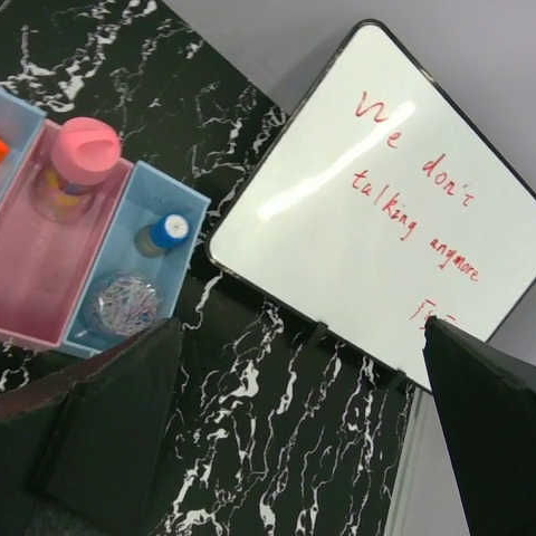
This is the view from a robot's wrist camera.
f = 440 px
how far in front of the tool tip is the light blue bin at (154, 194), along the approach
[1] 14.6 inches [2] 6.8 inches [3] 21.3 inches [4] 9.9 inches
4
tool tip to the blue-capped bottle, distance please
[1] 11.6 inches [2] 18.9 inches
1
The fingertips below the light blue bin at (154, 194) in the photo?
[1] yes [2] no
1
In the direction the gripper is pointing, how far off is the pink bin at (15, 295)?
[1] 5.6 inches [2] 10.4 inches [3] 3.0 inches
1
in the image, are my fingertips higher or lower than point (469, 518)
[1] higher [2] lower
1
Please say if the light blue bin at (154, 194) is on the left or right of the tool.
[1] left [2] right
1
